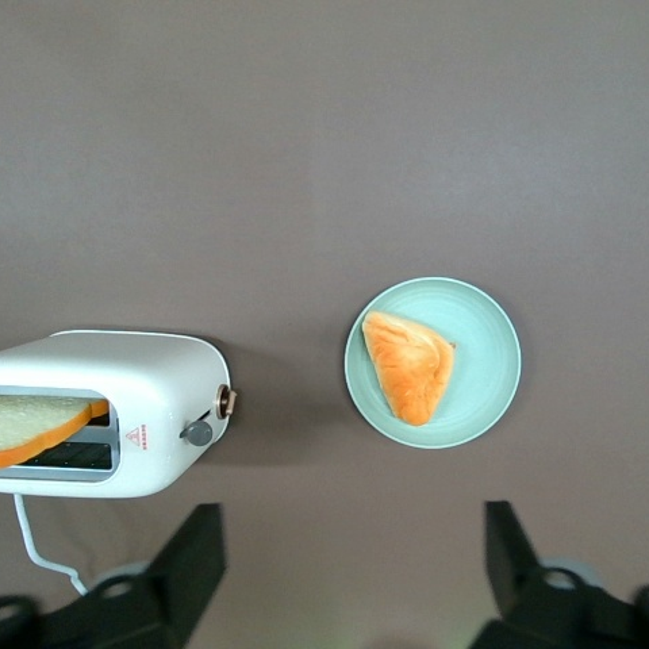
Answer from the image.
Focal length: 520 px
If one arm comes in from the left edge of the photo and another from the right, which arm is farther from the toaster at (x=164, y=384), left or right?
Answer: right
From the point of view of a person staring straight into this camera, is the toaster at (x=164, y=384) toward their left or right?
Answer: right
